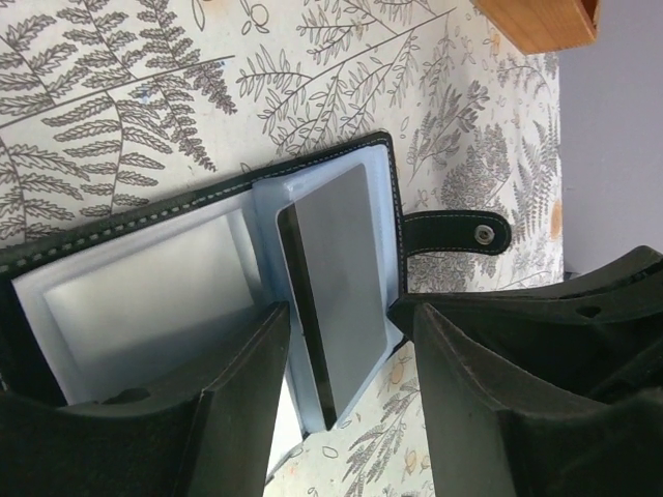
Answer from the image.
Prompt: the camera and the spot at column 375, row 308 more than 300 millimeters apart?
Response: nope

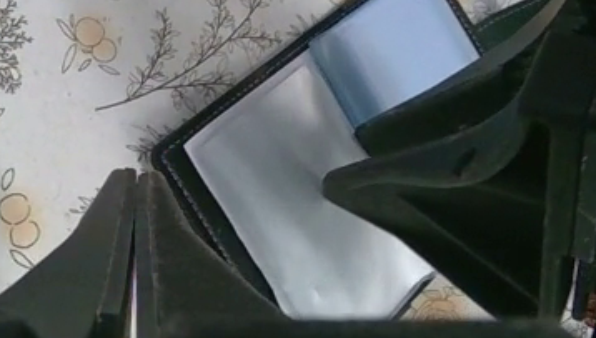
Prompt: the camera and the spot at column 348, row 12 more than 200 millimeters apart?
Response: yep

